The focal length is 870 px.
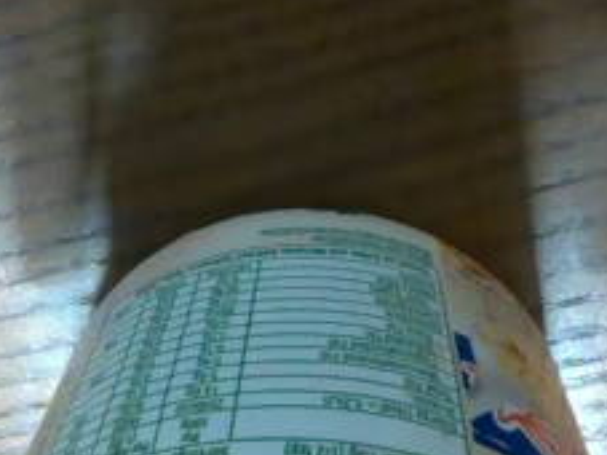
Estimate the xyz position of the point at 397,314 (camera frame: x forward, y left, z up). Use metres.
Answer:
(0.090, -0.010, -0.009)

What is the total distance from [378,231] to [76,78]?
0.135 ft

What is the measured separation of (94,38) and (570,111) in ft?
0.19

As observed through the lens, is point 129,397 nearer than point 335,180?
Yes

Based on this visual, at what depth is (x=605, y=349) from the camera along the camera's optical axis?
120 mm

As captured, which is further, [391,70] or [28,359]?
[28,359]

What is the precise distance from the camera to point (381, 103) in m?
0.10

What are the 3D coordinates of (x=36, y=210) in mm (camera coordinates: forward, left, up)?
(113, 35, 2)

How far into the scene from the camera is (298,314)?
0.09 m

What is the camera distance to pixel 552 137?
0.348 ft

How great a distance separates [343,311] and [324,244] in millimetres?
14

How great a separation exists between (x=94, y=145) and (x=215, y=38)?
2.1cm

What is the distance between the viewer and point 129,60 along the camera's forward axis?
0.339 feet

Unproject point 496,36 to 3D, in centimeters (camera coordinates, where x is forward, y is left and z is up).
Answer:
(10.1, -2.2, 2.2)

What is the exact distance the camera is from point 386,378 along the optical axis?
0.262ft

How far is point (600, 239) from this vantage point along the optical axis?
0.367 feet

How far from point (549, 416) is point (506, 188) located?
0.102 feet

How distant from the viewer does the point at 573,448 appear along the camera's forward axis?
89mm

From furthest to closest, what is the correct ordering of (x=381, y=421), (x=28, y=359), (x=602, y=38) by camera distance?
(x=28, y=359)
(x=602, y=38)
(x=381, y=421)

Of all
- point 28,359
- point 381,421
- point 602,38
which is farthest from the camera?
point 28,359

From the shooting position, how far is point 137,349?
90 mm

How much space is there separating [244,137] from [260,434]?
4.5 centimetres

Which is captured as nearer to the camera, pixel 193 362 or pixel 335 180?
pixel 193 362
